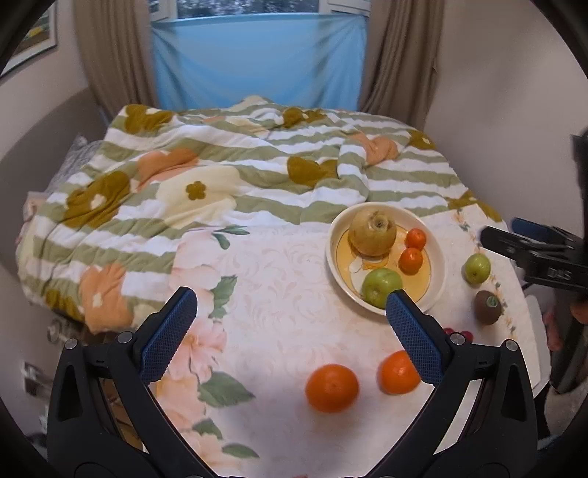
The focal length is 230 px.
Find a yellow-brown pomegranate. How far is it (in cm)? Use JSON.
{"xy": [371, 232], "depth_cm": 29.9}
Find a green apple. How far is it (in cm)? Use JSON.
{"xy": [378, 284], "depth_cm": 25.7}
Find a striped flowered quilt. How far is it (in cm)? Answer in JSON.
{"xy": [220, 176], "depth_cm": 68.0}
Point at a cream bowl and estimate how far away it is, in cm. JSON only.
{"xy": [437, 265], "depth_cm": 30.8}
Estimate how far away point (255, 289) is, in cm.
30.2
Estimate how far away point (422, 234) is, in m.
0.327
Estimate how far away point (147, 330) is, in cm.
6.7
